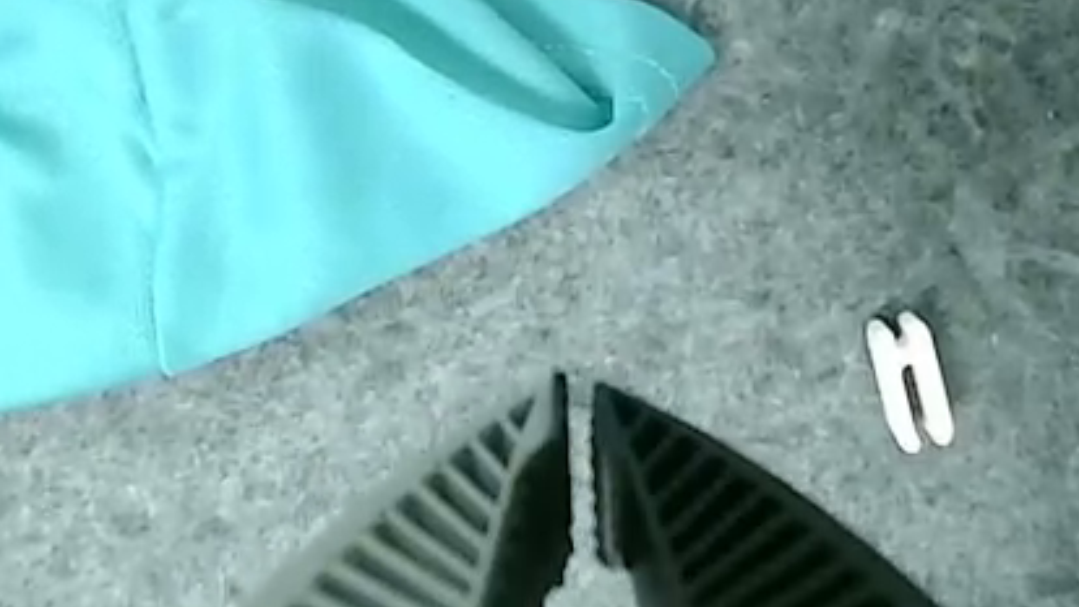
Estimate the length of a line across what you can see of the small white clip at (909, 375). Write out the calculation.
Actual size: about 2.0 cm
Edge pixels: (894, 315), (925, 439)
Apparent size = sqrt((925 - 894)^2 + (439 - 315)^2) = 128 px
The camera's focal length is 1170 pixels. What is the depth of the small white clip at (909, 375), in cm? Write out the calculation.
Distance from the camera = focal length * actual size / apparent size = 1170 * 2.0 / 128 = 18.3 cm
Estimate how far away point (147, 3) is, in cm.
17.1
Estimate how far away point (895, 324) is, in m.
0.186
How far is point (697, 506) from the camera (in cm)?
11.2
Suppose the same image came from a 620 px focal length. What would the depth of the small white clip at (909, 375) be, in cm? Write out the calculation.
Distance from the camera = focal length * actual size / apparent size = 620 * 2.0 / 128 = 9.7 cm
